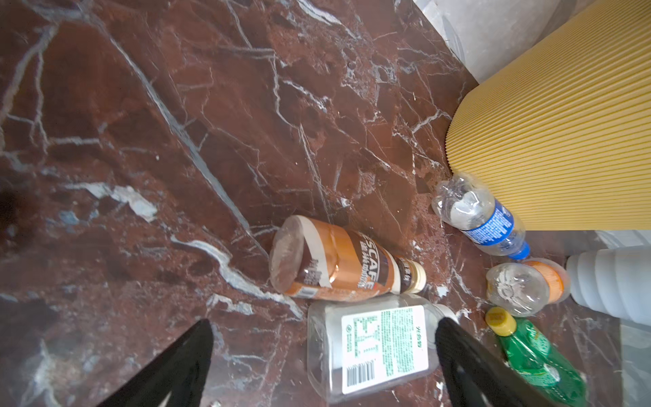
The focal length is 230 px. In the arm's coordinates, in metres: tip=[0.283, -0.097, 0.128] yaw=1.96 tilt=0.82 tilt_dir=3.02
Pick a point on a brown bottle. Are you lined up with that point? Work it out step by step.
Brown bottle: at (338, 260)
Going straight down, the gripper lands at: (258, 295)
Error right in the image ≈ 0.042 m
Error up in the image ≈ 0.027 m
Image right, in the arm's axes = (cos(yaw), sin(yaw)) = (cos(1.96), sin(1.96)) = (-0.379, 0.925)
Image up, in the arm's axes = (-sin(yaw), cos(yaw)) = (-0.925, -0.379)
Move = error right × image right + error up × image up = 0.042 × (-0.379, 0.925) + 0.027 × (-0.925, -0.379) = (-0.041, 0.029) m
Target = tip + move = (0.283, -0.097) + (-0.041, 0.029) = (0.242, -0.068) m
Distance to move = √((-0.041)² + 0.029²) = 0.050 m
Lined up (within 0.02 m)? 0.050 ≥ 0.02, so no
